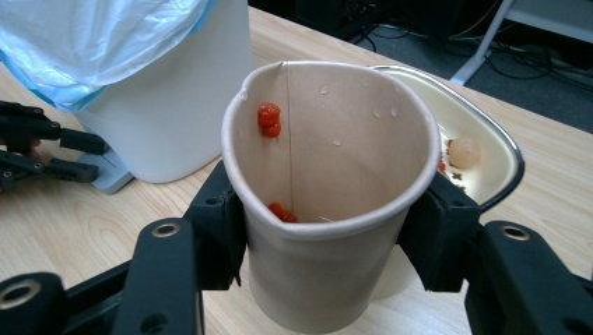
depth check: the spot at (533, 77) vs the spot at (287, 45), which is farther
The spot at (533, 77).
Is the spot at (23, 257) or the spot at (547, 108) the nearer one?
The spot at (23, 257).
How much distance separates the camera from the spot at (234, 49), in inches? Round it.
Roughly 11 inches.
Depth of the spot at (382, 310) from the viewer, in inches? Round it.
Roughly 10 inches.
